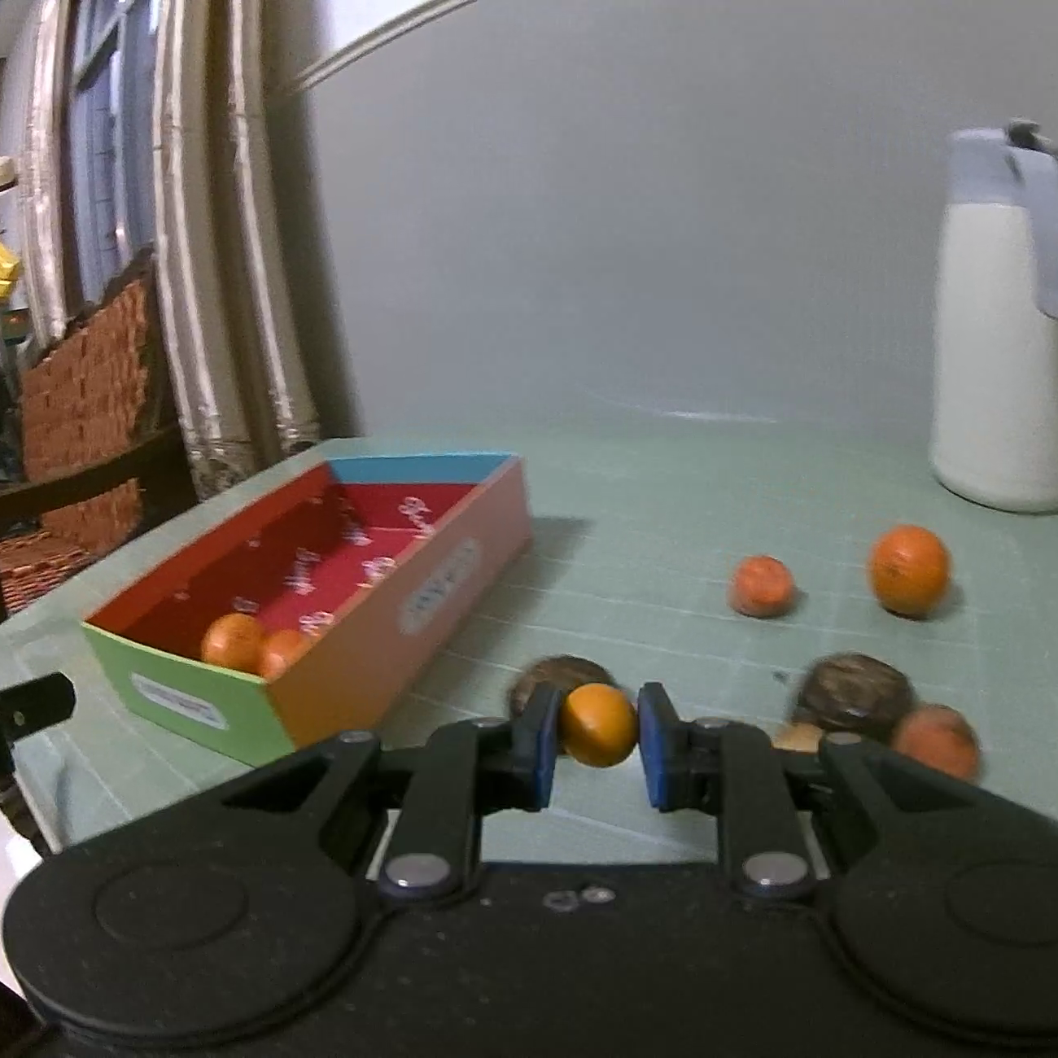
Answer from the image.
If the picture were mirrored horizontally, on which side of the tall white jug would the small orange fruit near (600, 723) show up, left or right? right
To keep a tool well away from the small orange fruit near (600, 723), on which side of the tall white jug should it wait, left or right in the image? right
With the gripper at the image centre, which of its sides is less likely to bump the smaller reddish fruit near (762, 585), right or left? left
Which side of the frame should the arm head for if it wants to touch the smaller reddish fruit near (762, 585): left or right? right
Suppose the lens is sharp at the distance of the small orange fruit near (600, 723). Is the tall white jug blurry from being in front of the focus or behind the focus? behind the focus
